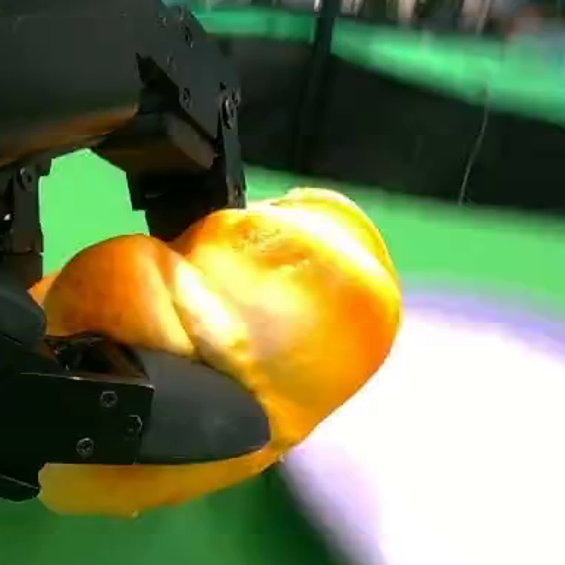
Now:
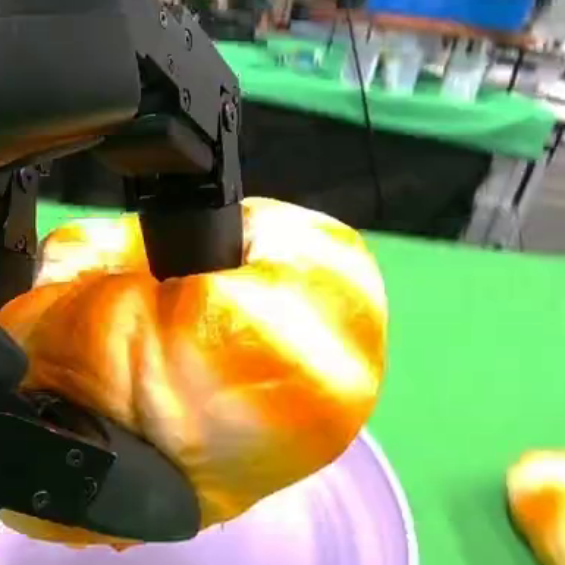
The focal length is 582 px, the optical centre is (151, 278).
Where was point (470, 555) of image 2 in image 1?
out of view
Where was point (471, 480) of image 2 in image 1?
out of view
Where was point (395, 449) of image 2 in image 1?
out of view
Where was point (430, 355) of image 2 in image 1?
out of view
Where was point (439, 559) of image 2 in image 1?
out of view
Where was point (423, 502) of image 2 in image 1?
out of view
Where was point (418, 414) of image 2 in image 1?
out of view
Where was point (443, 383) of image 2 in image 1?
out of view
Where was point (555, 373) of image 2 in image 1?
out of view
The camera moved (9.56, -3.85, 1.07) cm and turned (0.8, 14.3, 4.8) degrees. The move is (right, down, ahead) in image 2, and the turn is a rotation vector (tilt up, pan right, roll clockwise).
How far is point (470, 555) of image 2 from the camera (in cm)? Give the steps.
Same point in image 1: out of view, so can't triangulate
Depth by eye ≈ 22.0 cm
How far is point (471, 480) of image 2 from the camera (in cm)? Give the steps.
Same point in image 1: out of view, so can't triangulate
Depth by eye ≈ 25.9 cm
